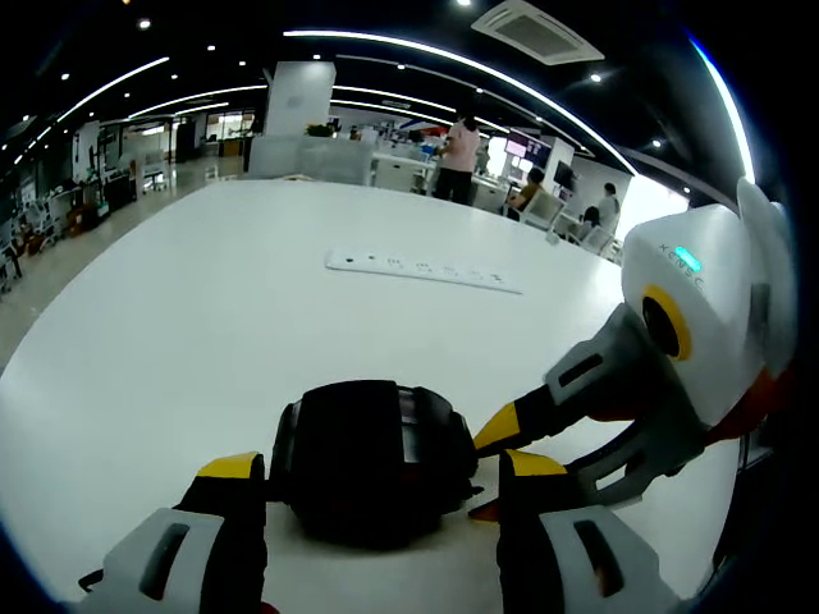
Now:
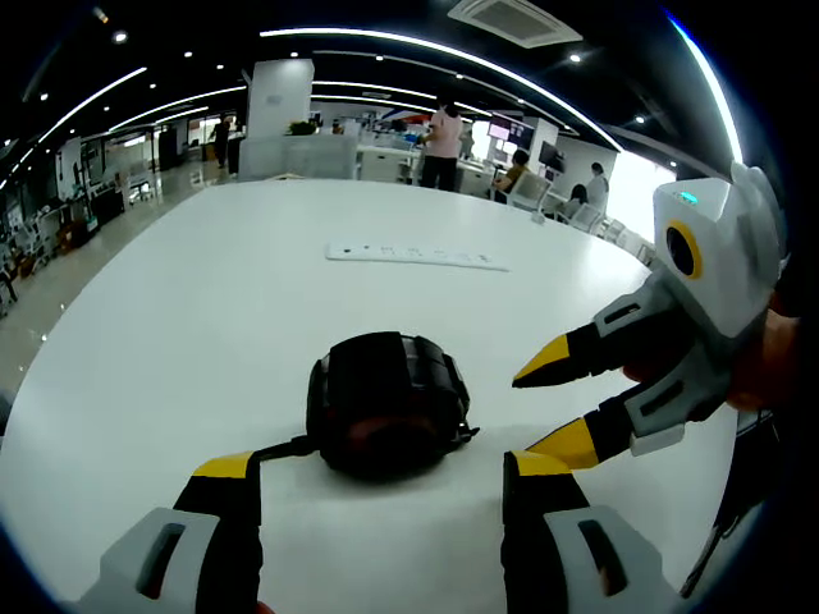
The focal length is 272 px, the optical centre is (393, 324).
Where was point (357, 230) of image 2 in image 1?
[363, 239]
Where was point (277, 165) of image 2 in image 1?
[289, 166]
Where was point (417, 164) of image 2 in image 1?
[432, 176]
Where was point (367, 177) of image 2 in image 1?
[381, 185]
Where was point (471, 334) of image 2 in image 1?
[476, 362]
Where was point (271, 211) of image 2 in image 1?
[277, 212]
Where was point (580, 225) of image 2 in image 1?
[590, 248]
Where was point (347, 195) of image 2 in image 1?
[357, 201]
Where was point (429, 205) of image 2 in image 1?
[440, 217]
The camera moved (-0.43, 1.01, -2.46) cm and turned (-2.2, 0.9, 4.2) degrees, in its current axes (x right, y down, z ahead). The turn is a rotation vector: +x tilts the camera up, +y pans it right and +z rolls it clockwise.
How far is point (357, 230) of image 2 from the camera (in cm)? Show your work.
Same point in image 1: (363, 239)
Lens distortion: small
Without the rotation = (363, 239) rotated by (2.2, -0.9, -4.2) degrees = (352, 230)
Parallax in x = 352 - 357 = -5 px, too small to triangulate
Estimated depth ≈ 44.6 cm
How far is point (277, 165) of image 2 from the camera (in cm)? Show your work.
Same point in image 1: (289, 166)
Lens distortion: too large to triangulate
Estimated depth ≈ 79.6 cm
